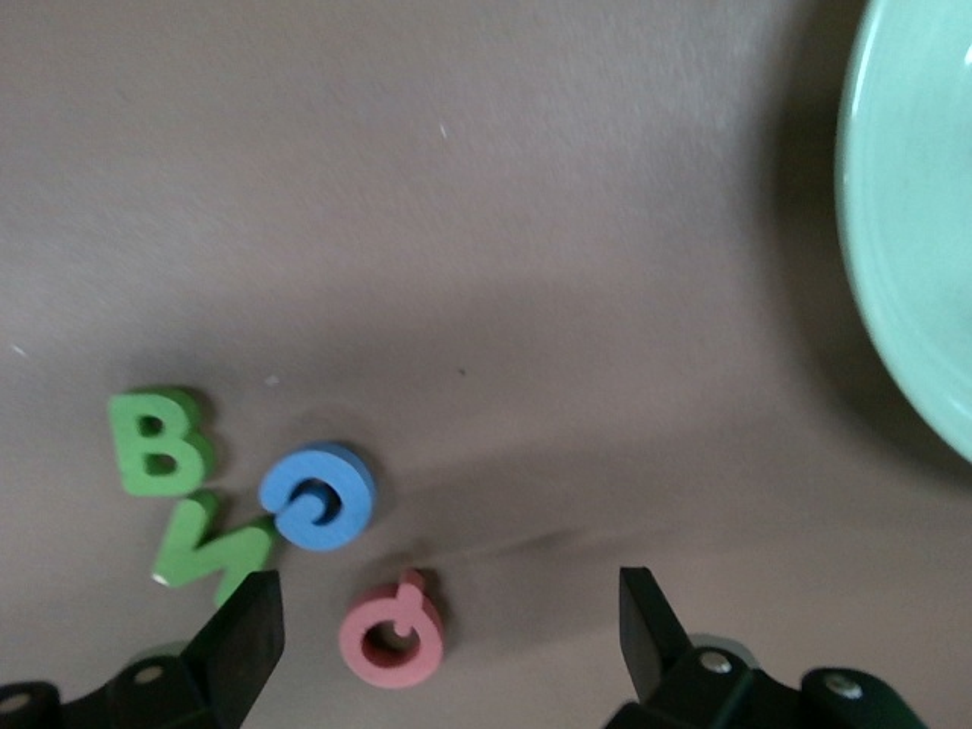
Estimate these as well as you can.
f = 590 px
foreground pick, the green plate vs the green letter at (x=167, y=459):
the green plate
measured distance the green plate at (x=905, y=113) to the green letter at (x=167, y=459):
223 millimetres
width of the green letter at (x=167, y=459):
24 millimetres
